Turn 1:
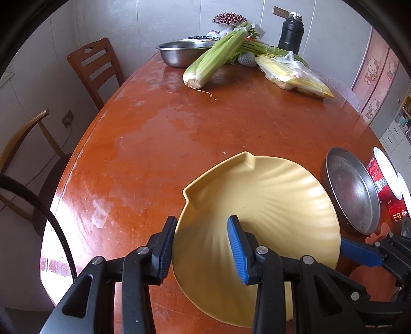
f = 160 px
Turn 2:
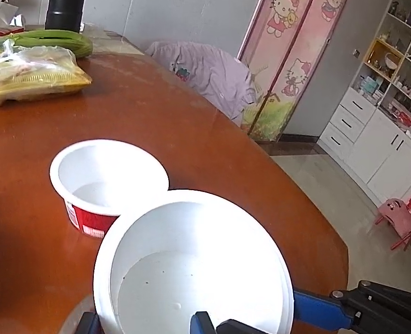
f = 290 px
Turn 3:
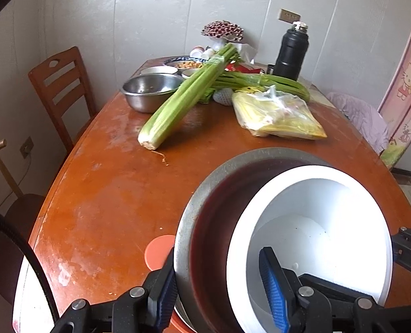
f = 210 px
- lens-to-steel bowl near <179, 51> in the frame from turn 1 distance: 28.2 centimeters
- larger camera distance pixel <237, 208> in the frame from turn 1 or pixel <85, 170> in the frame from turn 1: Pixel <85, 170> in the frame from turn 1
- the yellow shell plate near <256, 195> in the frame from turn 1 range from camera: 14.3 centimeters
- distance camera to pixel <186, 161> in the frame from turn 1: 17.0 centimeters
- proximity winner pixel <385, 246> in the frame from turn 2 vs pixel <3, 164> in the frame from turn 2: Pixel <3, 164> in the frame from turn 2
